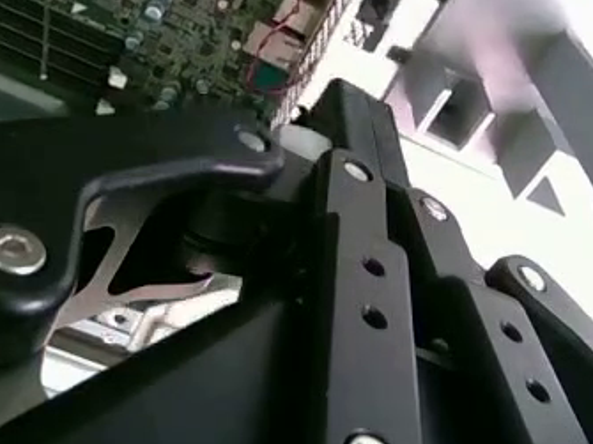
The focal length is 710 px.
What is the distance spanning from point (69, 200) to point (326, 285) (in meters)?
0.032

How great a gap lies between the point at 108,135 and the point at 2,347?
0.120 feet

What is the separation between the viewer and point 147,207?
0.323 feet

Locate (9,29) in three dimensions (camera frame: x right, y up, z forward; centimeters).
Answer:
(-14.6, 9.8, 35.0)

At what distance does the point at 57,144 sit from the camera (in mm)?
91

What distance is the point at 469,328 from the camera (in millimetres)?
94

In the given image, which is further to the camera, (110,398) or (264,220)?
(264,220)

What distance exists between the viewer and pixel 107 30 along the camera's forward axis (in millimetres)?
351

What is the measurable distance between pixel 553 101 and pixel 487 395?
29.3cm

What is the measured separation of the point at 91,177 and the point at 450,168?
350 mm

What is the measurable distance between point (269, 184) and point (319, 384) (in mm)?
47

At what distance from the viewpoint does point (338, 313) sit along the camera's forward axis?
8.1 cm

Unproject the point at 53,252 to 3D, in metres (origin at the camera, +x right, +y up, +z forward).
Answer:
(-0.026, -0.003, 0.075)

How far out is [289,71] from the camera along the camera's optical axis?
0.332 m

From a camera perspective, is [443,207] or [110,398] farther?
[443,207]

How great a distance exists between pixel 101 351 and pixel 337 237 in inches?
7.73

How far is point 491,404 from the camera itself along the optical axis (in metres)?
0.083

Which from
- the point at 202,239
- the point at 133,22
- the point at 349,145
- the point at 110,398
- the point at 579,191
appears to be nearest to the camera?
the point at 110,398

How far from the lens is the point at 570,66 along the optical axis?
0.345 m

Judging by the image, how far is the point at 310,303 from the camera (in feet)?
0.283

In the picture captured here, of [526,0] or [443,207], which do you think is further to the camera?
[526,0]

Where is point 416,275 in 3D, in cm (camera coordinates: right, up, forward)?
(1.9, -0.8, 11.1)

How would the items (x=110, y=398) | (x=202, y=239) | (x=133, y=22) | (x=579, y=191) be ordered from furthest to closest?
(x=579, y=191) → (x=133, y=22) → (x=202, y=239) → (x=110, y=398)
